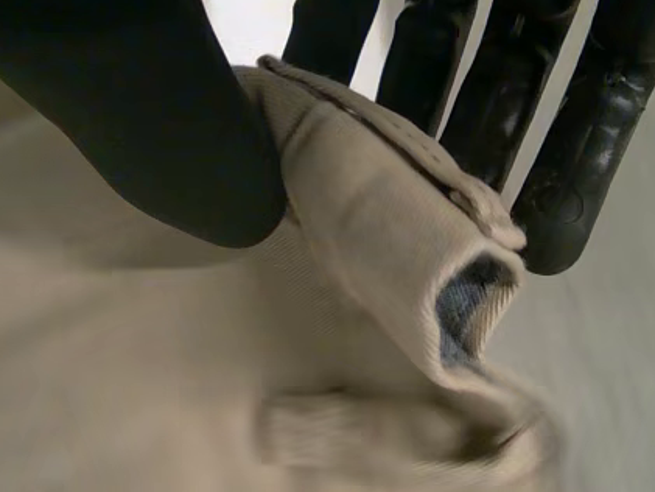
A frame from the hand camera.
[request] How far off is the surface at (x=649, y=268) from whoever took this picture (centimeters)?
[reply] 56 cm
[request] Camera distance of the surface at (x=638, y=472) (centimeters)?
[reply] 54 cm
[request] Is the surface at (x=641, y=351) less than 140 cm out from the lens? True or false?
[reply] true
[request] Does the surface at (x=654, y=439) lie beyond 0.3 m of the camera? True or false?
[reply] true
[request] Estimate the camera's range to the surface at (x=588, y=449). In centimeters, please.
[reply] 56 cm
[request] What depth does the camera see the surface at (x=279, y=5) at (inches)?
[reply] 21 in
